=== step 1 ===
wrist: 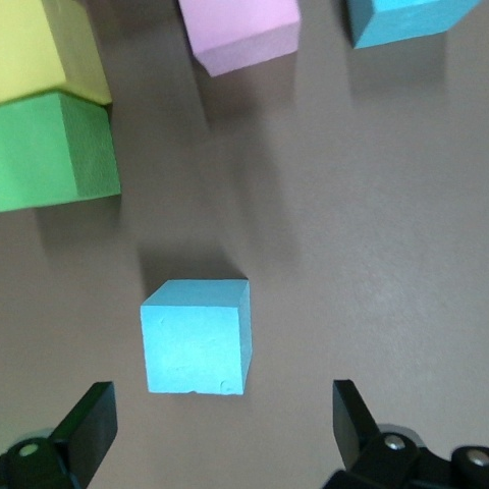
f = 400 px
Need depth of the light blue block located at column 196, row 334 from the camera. About 0.244 metres
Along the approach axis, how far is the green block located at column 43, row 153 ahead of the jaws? About 0.077 metres
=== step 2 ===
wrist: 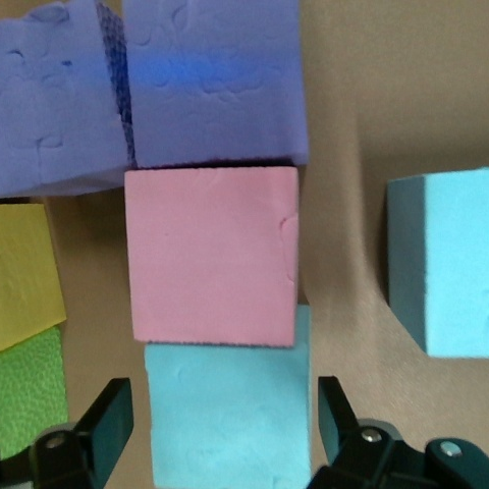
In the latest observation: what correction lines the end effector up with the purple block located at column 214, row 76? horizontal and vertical 0.001 metres to the left / 0.119 metres up
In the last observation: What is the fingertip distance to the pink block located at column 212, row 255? About 0.063 metres
